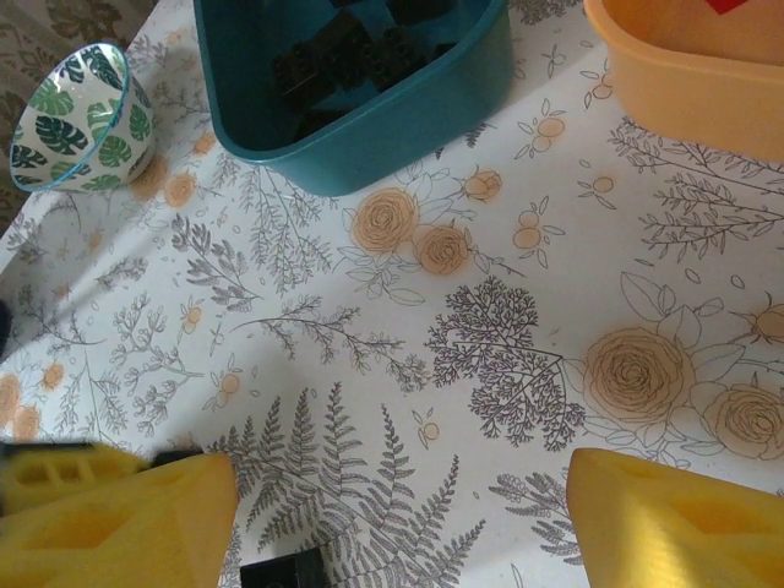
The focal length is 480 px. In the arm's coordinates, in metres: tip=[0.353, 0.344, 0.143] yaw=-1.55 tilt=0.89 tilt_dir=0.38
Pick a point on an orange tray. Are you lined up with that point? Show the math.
Orange tray: at (686, 86)
Going straight down, the gripper lands at: (519, 477)
Gap right in the picture ≈ 0.084 m
Gap up in the picture ≈ 0.127 m
Picture right, in the arm's axes = (cos(yaw), sin(yaw)) = (cos(-1.55), sin(-1.55)) = (0.021, -1.000)
Picture up, in the arm's axes = (-sin(yaw), cos(yaw)) = (1.000, 0.021)
Move = gap right × picture right + gap up × picture up = 0.084 × (0.021, -1.000) + 0.127 × (1.000, 0.021) = (0.129, -0.081) m
Target = tip + move = (0.353, 0.344) + (0.129, -0.081) = (0.482, 0.263) m
Distance to move = √(0.129² + (-0.081)²) = 0.152 m
Lined up (within 0.02 m)? 0.152 ≥ 0.02, so no
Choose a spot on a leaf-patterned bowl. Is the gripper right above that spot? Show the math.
Leaf-patterned bowl: at (80, 116)
Going straight down, the gripper lands at: (519, 477)
Gap right in the picture ≈ -0.315 m
Gap up in the picture ≈ 0.278 m
Picture right, in the arm's axes = (cos(yaw), sin(yaw)) = (cos(-1.55), sin(-1.55)) = (0.021, -1.000)
Picture up, in the arm's axes = (-sin(yaw), cos(yaw)) = (1.000, 0.021)
Move = gap right × picture right + gap up × picture up = -0.315 × (0.021, -1.000) + 0.278 × (1.000, 0.021) = (0.271, 0.321) m
Target = tip + move = (0.353, 0.344) + (0.271, 0.321) = (0.624, 0.665) m
Distance to move = √(0.271² + 0.321²) = 0.420 m
Lined up (within 0.02 m)? 0.420 ≥ 0.02, so no
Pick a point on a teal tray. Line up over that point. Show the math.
Teal tray: at (366, 135)
Going straight down, the gripper lands at: (519, 477)
Gap right in the picture ≈ -0.044 m
Gap up in the picture ≈ 0.150 m
Picture right, in the arm's axes = (cos(yaw), sin(yaw)) = (cos(-1.55), sin(-1.55)) = (0.021, -1.000)
Picture up, in the arm's axes = (-sin(yaw), cos(yaw)) = (1.000, 0.021)
Move = gap right × picture right + gap up × picture up = -0.044 × (0.021, -1.000) + 0.150 × (1.000, 0.021) = (0.149, 0.047) m
Target = tip + move = (0.353, 0.344) + (0.149, 0.047) = (0.502, 0.391) m
Distance to move = √(0.149² + 0.047²) = 0.156 m
Lined up before the move (within 0.02 m)? 0.156 ≥ 0.02, so no
